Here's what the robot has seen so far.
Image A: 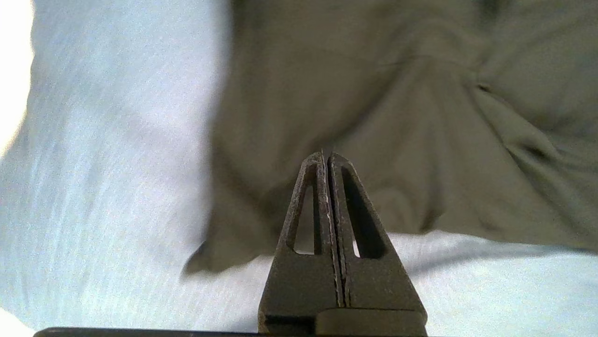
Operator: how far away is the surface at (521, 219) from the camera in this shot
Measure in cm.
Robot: Looks like 24.9 centimetres.
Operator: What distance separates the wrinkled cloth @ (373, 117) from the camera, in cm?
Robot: It's roughly 20.8 centimetres from the lens.
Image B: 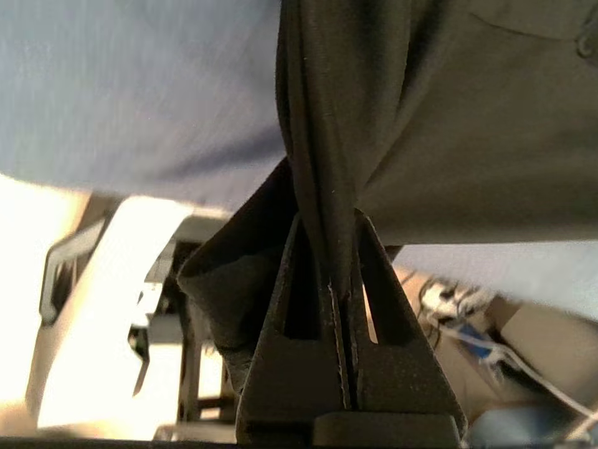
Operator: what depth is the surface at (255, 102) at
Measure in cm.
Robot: Around 20.4 centimetres.
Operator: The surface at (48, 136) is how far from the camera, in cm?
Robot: About 19.0 centimetres.
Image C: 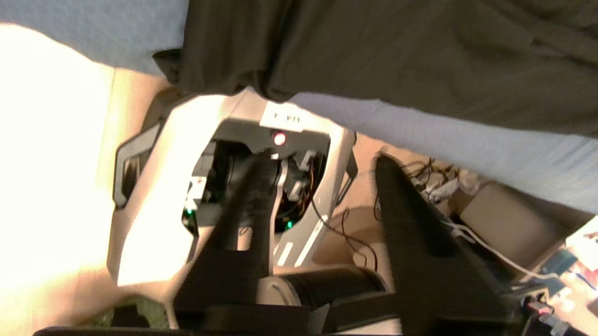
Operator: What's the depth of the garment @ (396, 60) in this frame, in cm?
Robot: Its depth is about 23.6 centimetres.
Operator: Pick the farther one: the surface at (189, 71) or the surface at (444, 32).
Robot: That's the surface at (444, 32).
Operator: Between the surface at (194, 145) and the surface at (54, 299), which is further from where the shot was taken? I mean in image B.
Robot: The surface at (54, 299) is more distant.
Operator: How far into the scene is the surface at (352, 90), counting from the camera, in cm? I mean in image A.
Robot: It's 20.9 centimetres away.
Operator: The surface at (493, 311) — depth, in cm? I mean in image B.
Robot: About 138.6 centimetres.
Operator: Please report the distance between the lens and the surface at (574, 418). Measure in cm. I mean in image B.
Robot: About 112.5 centimetres from the camera.
